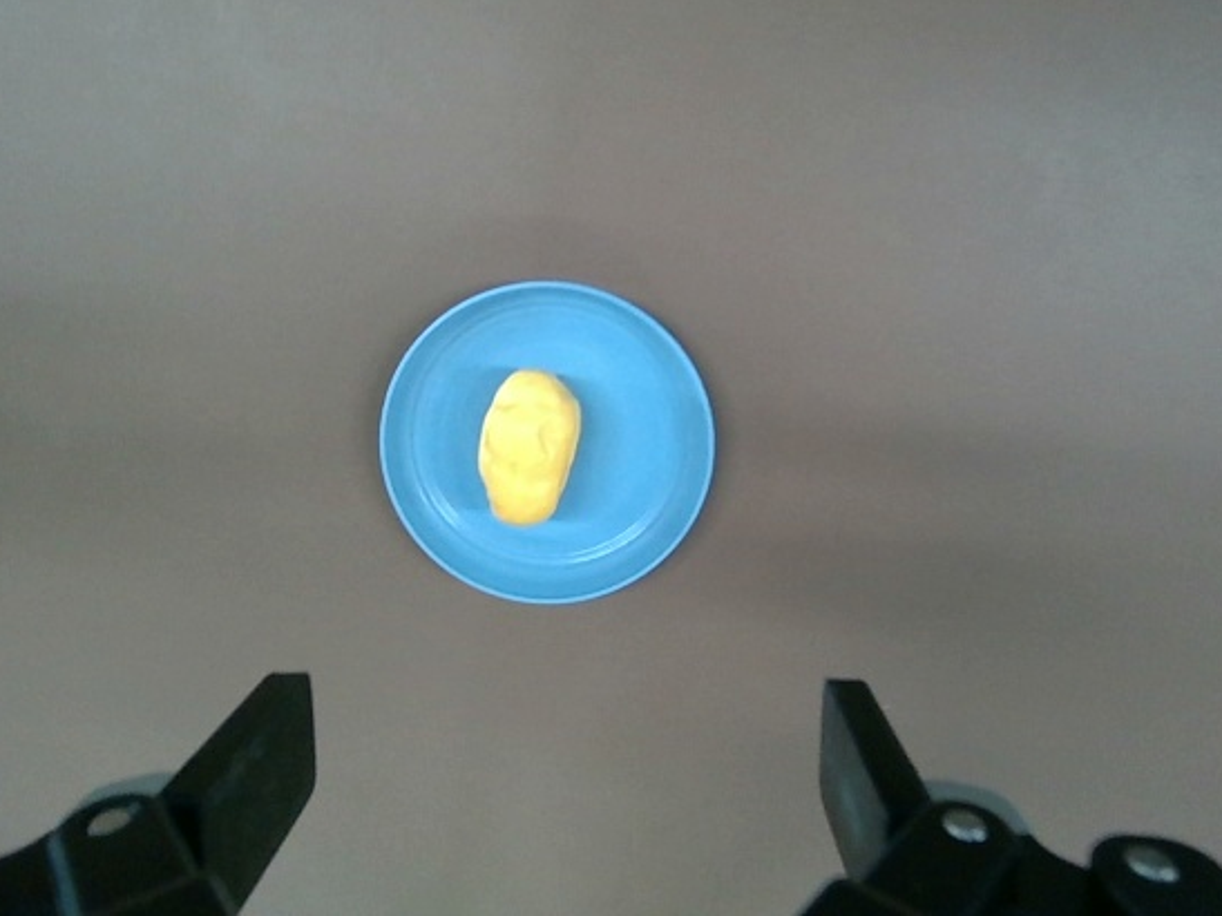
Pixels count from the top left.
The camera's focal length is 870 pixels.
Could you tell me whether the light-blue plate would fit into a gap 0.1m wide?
nope
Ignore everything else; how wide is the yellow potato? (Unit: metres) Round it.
0.05
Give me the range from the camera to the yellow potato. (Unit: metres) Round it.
0.47
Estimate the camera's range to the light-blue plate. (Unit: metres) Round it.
0.53
